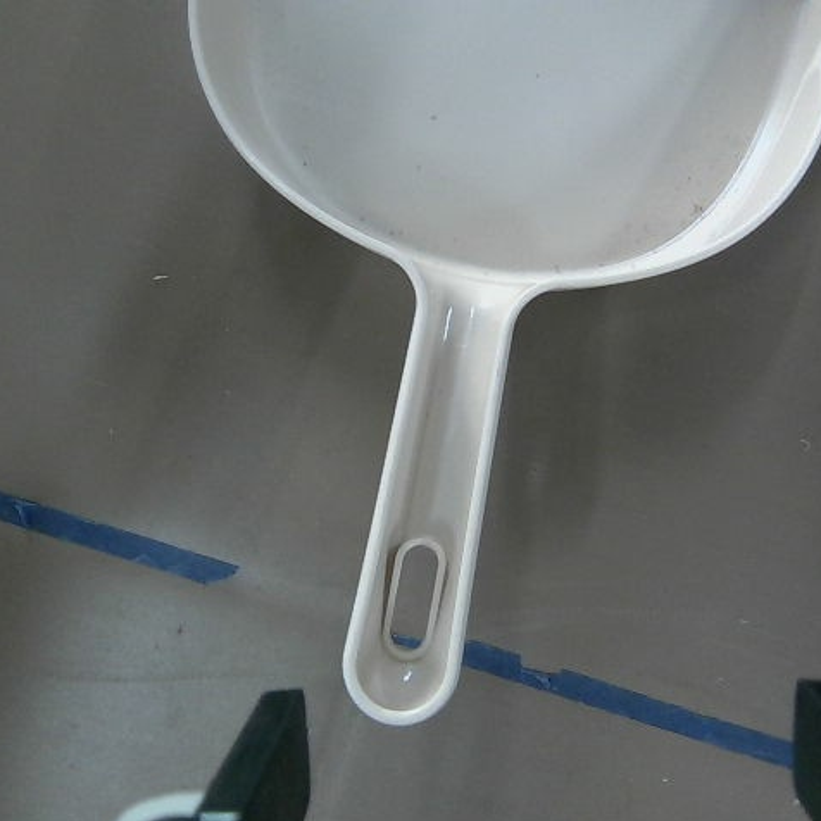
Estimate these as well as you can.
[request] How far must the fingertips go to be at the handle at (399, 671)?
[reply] About 71 mm from the handle.
